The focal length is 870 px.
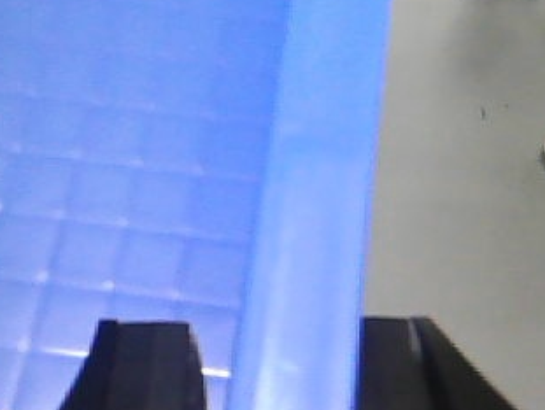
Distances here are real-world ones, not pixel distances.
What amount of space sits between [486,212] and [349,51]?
3.063 ft

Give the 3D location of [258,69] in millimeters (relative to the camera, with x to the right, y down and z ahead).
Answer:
(-5, -48, 300)

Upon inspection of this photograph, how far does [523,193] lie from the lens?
1.090 meters

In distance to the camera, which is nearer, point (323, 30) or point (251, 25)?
point (323, 30)

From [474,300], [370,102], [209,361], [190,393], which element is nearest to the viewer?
[190,393]

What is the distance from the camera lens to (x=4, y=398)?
0.250 meters

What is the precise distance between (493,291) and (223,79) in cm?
81.4

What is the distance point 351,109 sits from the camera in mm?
172

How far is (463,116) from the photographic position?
44.39 inches

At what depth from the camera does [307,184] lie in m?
0.163

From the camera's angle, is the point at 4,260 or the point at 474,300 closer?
the point at 4,260

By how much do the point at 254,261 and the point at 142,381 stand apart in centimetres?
5.6

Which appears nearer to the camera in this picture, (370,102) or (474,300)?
(370,102)

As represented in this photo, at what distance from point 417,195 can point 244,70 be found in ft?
2.663

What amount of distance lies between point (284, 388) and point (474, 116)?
3.423 ft

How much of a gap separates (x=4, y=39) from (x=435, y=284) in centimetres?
81.9

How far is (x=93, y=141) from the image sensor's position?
286 mm

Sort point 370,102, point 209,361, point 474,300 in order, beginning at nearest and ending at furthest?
1. point 370,102
2. point 209,361
3. point 474,300

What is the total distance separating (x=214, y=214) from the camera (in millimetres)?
277

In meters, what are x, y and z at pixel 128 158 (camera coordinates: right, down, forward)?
(-0.047, -0.015, 0.284)

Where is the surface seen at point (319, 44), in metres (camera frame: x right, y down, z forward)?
(0.010, -0.034, 0.180)

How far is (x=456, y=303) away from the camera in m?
1.044

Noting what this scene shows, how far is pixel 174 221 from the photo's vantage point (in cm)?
27.6
